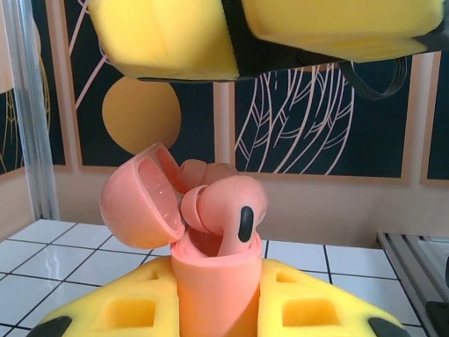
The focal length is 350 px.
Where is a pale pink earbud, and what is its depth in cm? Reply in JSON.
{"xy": [228, 208], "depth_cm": 8.3}
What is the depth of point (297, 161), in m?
0.673
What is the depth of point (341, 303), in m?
0.072
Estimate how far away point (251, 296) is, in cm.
7.9
